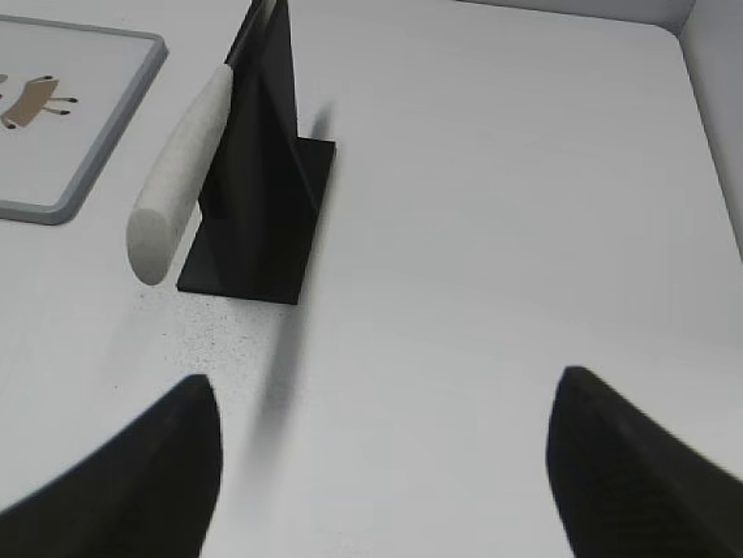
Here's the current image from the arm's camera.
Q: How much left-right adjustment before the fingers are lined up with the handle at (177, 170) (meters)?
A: Left 0.087 m
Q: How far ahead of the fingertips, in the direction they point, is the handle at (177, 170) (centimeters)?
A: Roughly 17.3 cm
